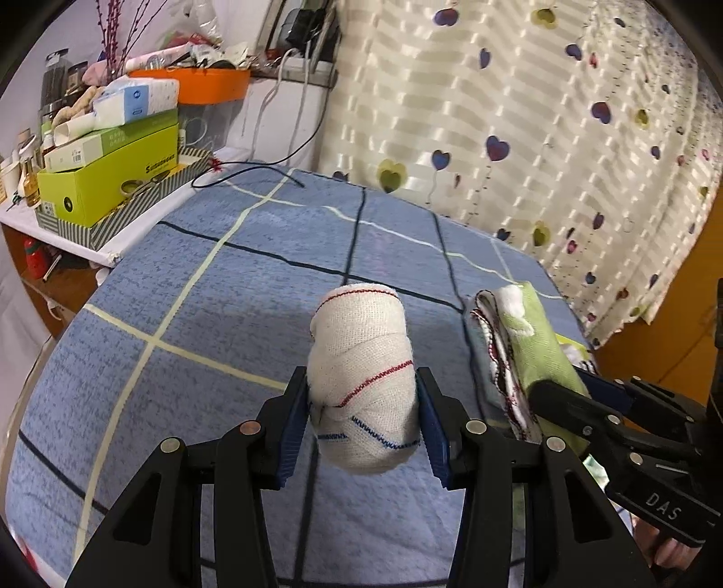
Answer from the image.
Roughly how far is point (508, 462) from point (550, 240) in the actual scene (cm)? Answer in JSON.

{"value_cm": 81.8}

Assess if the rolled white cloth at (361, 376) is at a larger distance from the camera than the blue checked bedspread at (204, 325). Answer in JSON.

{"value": false}

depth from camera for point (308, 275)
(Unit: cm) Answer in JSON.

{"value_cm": 31.9}

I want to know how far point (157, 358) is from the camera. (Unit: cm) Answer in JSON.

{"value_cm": 19.0}

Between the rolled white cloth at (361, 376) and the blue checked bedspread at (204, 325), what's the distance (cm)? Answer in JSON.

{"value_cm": 19.8}

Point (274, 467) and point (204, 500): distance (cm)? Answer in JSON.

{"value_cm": 13.9}

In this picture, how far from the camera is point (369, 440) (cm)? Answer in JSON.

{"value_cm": 8.9}

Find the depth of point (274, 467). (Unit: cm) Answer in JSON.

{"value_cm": 6.6}

